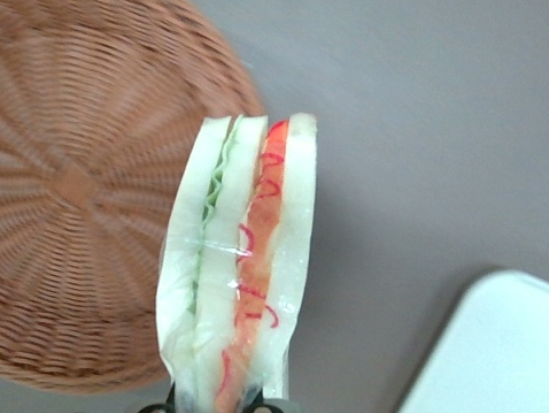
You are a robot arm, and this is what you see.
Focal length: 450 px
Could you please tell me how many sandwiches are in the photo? There is one sandwich in the photo.
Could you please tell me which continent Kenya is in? Kenya is in Africa.
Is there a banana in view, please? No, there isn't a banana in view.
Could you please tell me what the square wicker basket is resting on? The basket is actually round, and it's on a grey surface.
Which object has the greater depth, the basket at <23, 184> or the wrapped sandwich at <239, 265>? basket
